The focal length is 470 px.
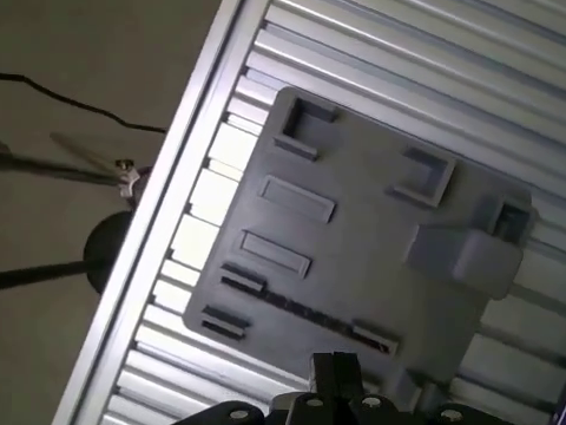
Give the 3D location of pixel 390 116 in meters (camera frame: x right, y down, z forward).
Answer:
(0.086, -0.076, 0.370)

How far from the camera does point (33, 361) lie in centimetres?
118.4

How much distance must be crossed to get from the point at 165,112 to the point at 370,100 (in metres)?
0.900

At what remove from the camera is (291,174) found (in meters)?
0.365

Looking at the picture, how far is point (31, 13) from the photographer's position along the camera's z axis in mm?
1198

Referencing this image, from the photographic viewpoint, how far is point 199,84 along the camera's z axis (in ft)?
1.237

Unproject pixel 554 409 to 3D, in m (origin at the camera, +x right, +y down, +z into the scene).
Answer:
(0.220, 0.159, 0.362)

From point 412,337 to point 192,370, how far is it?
0.583 ft

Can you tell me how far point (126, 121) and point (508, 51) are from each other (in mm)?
1000

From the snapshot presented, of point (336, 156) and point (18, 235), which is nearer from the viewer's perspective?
point (336, 156)

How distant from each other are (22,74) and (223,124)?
3.476 ft

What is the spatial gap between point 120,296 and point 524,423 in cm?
34.2

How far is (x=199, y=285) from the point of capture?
1.200 ft

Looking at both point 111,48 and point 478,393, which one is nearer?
point 478,393

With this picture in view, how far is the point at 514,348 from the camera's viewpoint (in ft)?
1.197

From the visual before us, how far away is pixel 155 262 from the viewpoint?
375 millimetres

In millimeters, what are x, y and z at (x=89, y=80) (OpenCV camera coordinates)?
(-487, -330, 1188)

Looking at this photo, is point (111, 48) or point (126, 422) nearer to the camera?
point (126, 422)

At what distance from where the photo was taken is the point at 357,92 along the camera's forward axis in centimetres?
37.2

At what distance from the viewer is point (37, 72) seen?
47.06 inches

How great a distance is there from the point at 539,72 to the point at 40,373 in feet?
4.170
